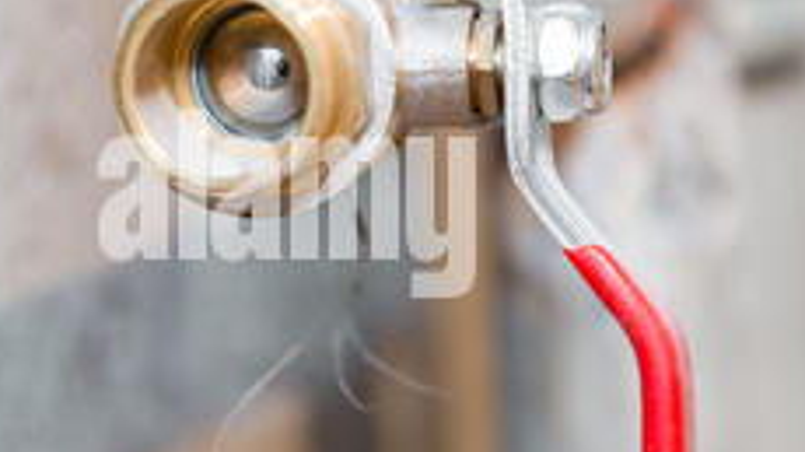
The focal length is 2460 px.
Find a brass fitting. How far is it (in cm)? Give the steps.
Position in the image: (299, 64)
Edge pixels: (113, 85), (603, 54)
Size in the image = √((603 - 113)² + (85 - 54)²) = 491 px
Actual size ≈ 5.5 cm
Distance from the camera = focal length · actual size / size in the image = 2460 · 5.5 / 491 = 27.6 cm
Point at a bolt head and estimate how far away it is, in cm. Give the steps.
Position in the image: (572, 61)
Edge pixels: (565, 5), (579, 117)
Size in the image = √((579 - 565)² + (117 - 5)²) = 113 px
Actual size ≈ 1.3 cm
Distance from the camera = focal length · actual size / size in the image = 2460 · 1.3 / 113 = 28.3 cm
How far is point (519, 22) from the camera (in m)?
0.281
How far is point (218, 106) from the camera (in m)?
0.283
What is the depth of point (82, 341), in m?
0.426
